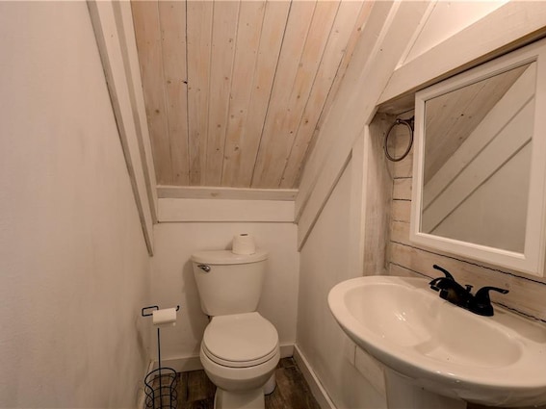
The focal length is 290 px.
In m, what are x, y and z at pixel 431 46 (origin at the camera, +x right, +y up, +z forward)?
(0.55, 0.54, 0.99)

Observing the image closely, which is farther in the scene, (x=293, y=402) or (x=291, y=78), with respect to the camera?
(x=293, y=402)

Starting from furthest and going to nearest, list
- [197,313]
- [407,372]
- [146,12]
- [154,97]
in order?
[197,313]
[154,97]
[146,12]
[407,372]

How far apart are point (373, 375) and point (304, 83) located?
4.61ft

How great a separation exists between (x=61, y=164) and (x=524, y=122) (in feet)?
3.87

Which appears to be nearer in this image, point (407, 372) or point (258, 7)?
point (407, 372)

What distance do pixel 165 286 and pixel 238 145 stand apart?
1.09 meters

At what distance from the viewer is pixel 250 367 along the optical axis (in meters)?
1.41

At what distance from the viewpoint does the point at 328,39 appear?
132 centimetres

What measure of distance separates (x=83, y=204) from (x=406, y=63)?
120 centimetres

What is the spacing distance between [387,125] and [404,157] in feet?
0.56

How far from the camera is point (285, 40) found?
131 centimetres

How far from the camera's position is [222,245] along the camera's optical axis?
2.10 metres

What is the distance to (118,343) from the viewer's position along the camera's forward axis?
120cm

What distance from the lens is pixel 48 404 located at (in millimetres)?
643

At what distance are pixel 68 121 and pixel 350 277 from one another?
1263 mm

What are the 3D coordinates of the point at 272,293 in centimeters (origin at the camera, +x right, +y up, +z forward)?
(-1, -68, 222)

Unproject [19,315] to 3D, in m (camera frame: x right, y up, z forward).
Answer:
(-0.47, -0.20, 0.54)

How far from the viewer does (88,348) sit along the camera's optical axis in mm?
871

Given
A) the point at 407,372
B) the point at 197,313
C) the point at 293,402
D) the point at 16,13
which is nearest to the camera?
the point at 16,13

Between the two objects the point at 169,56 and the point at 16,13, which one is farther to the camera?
the point at 169,56

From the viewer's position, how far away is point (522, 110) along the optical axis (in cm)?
76

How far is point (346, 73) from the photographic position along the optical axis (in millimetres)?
1444
